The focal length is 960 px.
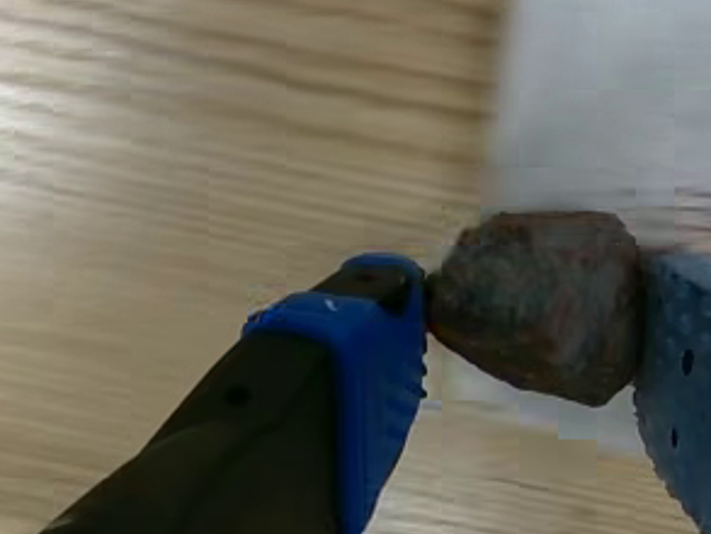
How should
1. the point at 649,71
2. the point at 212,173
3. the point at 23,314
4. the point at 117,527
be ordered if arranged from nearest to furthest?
the point at 117,527
the point at 649,71
the point at 212,173
the point at 23,314

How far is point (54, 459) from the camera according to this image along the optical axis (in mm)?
172

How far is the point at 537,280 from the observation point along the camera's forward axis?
0.429ft

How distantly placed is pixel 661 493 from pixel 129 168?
9.4cm

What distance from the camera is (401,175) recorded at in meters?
0.129

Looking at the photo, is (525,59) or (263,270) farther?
(263,270)

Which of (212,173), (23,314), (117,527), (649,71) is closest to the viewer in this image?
(117,527)

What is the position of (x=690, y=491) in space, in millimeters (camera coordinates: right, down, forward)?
(46, 31, 127)

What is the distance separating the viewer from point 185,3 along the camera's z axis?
12.5 cm

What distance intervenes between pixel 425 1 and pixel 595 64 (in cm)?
2.3

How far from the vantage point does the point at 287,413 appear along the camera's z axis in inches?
3.97

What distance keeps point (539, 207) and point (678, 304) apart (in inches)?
0.89

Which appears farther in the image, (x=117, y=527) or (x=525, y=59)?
(x=525, y=59)

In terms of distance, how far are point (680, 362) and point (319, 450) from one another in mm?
51

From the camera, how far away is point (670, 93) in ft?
0.350

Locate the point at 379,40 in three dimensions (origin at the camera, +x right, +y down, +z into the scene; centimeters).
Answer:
(0.3, -2.8, 12.1)

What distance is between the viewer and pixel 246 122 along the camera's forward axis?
13.1 centimetres

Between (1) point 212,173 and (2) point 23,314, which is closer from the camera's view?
(1) point 212,173

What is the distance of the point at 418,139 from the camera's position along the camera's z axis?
0.413ft

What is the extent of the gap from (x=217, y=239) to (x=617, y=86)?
62mm

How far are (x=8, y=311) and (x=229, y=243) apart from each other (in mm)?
42

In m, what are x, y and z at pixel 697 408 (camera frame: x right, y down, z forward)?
(0.045, 0.019, 0.123)

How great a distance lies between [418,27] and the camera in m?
0.119
